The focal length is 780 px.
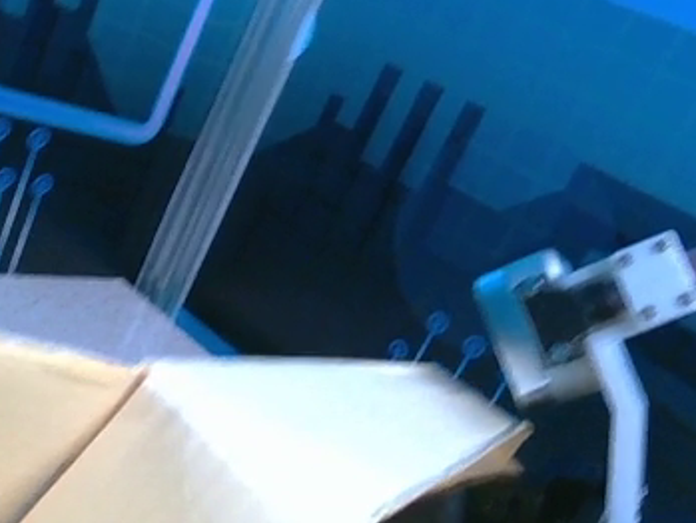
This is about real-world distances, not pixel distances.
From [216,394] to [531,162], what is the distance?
0.548 meters

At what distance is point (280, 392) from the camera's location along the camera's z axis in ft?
0.423

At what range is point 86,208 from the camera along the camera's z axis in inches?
26.99

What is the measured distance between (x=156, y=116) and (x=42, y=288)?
184 millimetres

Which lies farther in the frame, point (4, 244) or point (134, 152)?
point (134, 152)

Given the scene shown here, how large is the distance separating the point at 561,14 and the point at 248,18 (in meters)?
0.281

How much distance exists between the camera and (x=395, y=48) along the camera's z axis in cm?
69.0

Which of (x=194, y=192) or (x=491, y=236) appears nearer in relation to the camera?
(x=491, y=236)

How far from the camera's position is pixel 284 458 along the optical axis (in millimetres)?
105

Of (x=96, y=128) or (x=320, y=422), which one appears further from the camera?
(x=96, y=128)

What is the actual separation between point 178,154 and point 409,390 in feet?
1.983

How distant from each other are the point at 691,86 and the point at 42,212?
514 mm

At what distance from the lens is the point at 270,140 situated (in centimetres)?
75.1

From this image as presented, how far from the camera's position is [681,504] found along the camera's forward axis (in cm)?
55.4

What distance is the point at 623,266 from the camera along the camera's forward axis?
0.649 ft

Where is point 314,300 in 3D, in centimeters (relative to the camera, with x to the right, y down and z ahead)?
(-3.2, 3.6, 71.9)

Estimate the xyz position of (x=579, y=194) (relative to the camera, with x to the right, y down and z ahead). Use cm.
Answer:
(17.4, -5.0, 60.6)

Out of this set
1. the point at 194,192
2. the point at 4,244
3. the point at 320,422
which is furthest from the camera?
the point at 194,192

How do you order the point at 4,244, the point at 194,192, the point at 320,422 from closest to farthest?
1. the point at 320,422
2. the point at 4,244
3. the point at 194,192

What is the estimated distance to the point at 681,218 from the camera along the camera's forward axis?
57.0cm

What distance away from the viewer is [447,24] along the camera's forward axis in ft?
2.186

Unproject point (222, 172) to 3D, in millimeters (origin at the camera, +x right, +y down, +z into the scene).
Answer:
(-123, -86, 755)

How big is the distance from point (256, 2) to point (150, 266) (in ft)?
0.898
